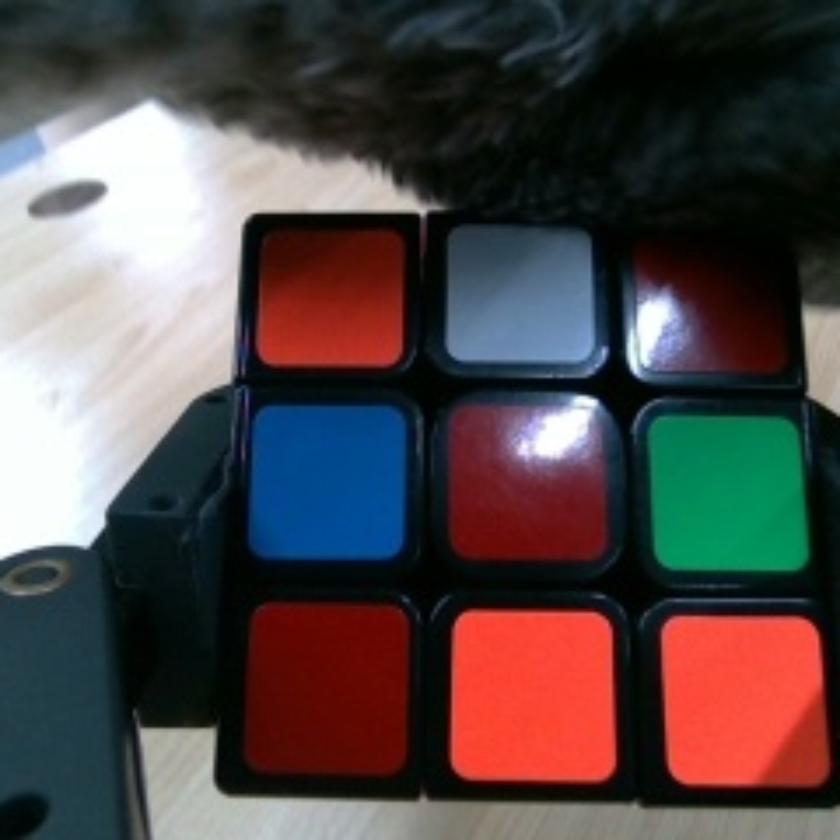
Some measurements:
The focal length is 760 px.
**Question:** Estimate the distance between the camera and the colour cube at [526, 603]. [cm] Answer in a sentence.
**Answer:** Relative to the camera, the colour cube at [526, 603] sits at a depth of 7.6cm.

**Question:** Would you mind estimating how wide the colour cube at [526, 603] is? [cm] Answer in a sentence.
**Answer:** Width-wise, the colour cube at [526, 603] comes in at 6.0cm.

